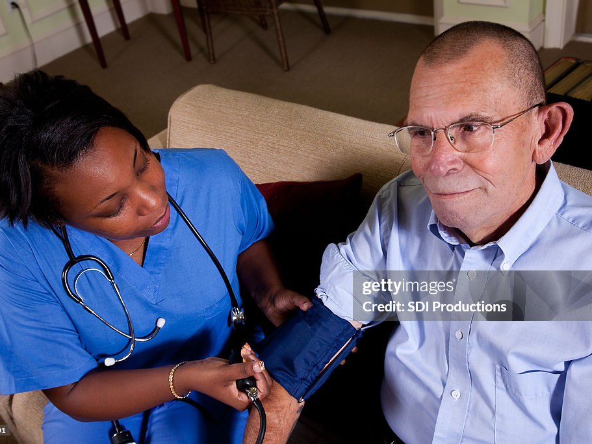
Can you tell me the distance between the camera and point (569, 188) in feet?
3.39

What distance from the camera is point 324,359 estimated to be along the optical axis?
117 cm

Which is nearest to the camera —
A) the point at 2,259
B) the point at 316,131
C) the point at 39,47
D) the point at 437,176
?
the point at 437,176

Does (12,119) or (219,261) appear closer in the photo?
(12,119)

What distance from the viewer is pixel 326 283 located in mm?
1208

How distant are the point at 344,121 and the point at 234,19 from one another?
11.2ft

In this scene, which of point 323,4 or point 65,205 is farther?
point 323,4

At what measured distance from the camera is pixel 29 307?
1184 millimetres

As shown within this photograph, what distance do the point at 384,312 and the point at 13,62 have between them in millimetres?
3821

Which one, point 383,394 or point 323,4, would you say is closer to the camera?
point 383,394

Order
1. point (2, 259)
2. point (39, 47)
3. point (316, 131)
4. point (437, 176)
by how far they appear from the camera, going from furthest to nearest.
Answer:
point (39, 47) → point (316, 131) → point (2, 259) → point (437, 176)

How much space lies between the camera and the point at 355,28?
4.19 m

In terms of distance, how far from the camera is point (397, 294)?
1.17 metres

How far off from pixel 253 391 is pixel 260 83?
2837 mm

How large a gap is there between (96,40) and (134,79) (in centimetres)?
37

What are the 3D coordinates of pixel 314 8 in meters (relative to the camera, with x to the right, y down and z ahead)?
(0.14, -1.53, 4.51)

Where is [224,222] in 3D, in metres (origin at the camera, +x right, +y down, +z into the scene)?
(-0.15, 0.00, 1.34)

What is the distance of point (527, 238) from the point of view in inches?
38.8

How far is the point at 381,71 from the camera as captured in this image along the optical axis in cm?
365

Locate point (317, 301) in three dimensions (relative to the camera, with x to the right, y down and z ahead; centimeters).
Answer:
(4, 15, 121)

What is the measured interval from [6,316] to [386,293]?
722 millimetres

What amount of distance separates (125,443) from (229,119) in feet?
2.91

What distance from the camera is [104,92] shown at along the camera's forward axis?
3.92 meters
